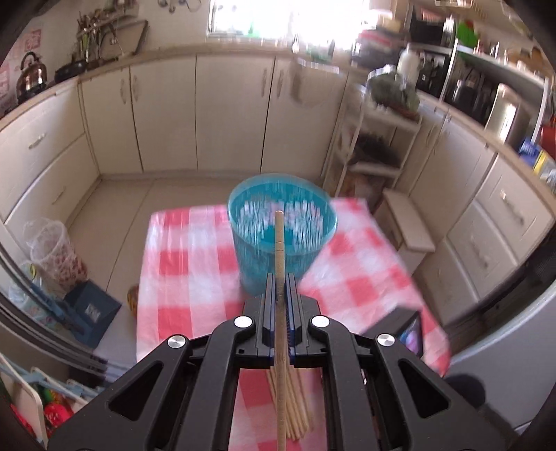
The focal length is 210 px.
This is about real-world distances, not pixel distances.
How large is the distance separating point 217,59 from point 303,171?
0.801 m

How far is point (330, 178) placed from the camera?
1.134 m

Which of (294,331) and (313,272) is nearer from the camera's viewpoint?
(294,331)

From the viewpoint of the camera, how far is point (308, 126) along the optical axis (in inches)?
40.48

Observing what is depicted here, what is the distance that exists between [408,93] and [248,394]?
1.093m

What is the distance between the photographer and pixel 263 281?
26.9cm

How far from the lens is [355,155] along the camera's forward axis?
0.941 meters

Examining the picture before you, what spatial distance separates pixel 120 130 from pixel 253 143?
0.788m

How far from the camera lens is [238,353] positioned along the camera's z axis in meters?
0.063

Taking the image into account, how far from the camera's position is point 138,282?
719 millimetres

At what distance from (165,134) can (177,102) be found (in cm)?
19.1

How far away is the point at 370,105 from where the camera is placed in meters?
0.730

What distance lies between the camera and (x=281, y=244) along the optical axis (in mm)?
138

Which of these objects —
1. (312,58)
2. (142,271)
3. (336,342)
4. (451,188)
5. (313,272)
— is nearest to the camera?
(336,342)

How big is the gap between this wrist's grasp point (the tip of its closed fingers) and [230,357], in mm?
75

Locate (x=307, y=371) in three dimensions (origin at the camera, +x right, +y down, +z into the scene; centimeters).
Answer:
(4.4, 20.7, 25.0)

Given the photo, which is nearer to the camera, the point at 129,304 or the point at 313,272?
the point at 313,272

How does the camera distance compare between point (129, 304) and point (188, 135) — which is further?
point (188, 135)

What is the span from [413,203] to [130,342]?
1.380 meters

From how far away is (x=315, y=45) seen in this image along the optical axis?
1.094 meters

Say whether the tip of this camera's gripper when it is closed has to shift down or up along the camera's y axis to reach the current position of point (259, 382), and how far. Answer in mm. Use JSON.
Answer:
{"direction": "down", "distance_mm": 177}

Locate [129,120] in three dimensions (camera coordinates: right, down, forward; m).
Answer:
(-0.792, -0.566, 0.852)

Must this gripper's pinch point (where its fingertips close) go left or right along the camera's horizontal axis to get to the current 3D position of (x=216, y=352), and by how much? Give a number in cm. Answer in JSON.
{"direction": "left", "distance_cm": 1.9}

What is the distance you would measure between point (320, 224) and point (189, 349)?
250 mm

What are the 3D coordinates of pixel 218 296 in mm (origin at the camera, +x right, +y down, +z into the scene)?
(-92, 112, 318)

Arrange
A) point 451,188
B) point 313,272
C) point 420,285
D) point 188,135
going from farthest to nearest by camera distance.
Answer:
point 188,135 → point 420,285 → point 451,188 → point 313,272

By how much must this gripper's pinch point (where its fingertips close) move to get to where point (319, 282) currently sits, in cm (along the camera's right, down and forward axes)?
(7.7, 6.7, 23.3)
